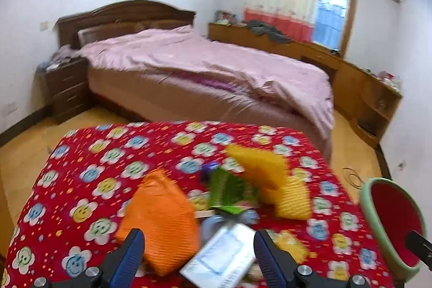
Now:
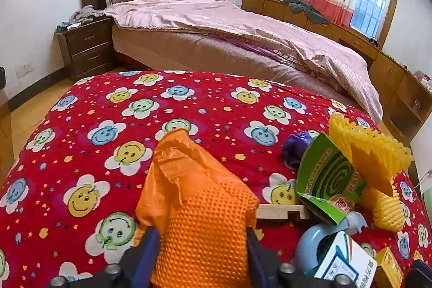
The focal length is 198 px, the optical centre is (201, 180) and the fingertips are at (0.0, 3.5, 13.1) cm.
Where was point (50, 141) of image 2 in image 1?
[55, 179]
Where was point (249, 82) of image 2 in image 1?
[188, 127]
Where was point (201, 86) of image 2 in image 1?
[153, 135]
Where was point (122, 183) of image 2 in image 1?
[103, 203]
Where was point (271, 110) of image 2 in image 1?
[199, 147]
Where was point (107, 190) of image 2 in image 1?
[95, 207]
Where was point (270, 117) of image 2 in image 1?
[197, 153]
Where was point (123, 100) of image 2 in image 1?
[100, 150]
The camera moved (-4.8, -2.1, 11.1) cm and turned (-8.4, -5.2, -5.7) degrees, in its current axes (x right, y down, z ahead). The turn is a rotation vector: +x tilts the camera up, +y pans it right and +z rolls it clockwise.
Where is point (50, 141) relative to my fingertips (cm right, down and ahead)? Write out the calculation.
Same point in image 1: (55, 179)
Lens distortion: too large to triangulate
Depth by eye ≈ 16.7 cm
Right of the camera ≈ -16.6 cm
Down from the camera ≈ -4.3 cm
From the fingertips = (right, down, depth) - fingertips = (-16.6, -4.3, 16.7) - (0.0, 3.5, 13.1) = (-16.6, -7.8, 3.6) cm
Between the fingers? no
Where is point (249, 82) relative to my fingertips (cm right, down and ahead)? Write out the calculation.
Same point in image 1: (188, 127)
Lens distortion: too large to triangulate
Depth by eye ≈ 26.0 cm
Right of the camera ≈ 7.0 cm
Down from the camera ≈ -14.4 cm
From the fingertips = (right, down, depth) - fingertips = (7.0, -14.4, 26.0) - (0.0, 3.5, 13.1) = (7.0, -17.9, 12.9) cm
Between the fingers? no
